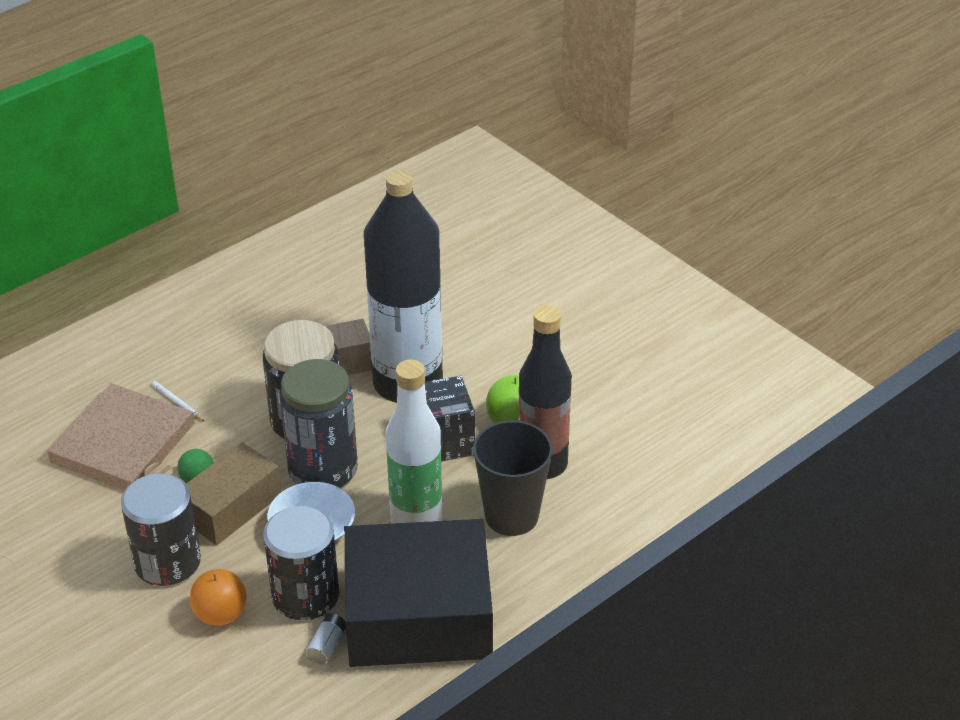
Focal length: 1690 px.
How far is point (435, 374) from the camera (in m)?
2.07
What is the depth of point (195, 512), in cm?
189.8
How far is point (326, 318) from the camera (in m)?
2.20
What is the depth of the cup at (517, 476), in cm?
193.1
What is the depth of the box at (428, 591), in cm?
177.2
